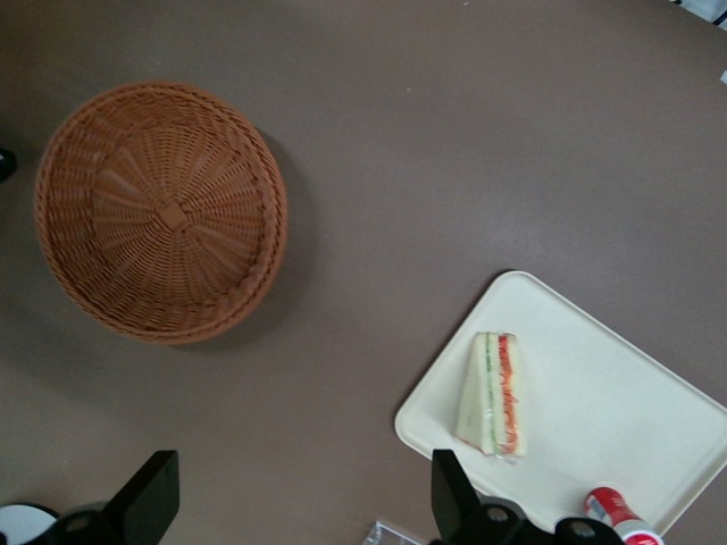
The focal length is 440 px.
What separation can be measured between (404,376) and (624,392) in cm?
27.4

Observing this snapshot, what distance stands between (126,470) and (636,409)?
0.676 meters

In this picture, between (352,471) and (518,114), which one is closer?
(518,114)

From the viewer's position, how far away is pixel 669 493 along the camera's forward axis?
0.561 meters

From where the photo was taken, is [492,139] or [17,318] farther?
[17,318]

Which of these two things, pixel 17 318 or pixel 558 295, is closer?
pixel 558 295

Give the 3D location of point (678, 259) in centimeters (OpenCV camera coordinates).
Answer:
(37.4, -2.2, 52.4)

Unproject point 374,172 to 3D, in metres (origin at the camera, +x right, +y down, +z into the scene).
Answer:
(0.009, -0.127, 0.528)

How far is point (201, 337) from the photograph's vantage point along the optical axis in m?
0.509

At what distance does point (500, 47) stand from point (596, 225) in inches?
9.33

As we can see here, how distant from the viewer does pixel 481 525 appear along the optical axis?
0.323 ft

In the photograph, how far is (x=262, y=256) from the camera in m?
0.515

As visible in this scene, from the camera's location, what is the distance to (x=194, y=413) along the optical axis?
0.582 m

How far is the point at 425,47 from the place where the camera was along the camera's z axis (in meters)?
0.507

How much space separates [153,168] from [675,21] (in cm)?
61.9

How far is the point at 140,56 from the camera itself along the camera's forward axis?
1.715 ft

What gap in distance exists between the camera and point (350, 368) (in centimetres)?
56.3

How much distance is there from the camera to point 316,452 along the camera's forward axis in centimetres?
58.1

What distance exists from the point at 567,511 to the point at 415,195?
17.89 inches

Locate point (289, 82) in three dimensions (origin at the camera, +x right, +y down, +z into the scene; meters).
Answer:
(-0.091, -0.231, 0.518)

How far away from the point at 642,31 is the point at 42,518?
97.3cm
